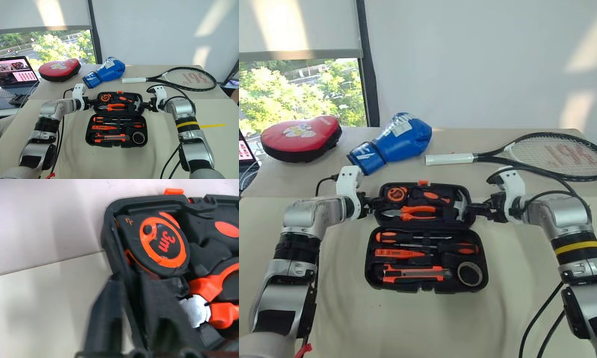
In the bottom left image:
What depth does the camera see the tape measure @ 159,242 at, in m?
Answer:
roughly 0.113 m
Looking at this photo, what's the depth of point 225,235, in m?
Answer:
roughly 0.148 m
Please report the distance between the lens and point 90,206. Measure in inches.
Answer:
roughly 5.3 in
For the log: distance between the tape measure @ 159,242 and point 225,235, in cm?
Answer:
roughly 8.5 cm
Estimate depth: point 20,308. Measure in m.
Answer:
roughly 0.094 m
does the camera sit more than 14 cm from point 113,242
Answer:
no
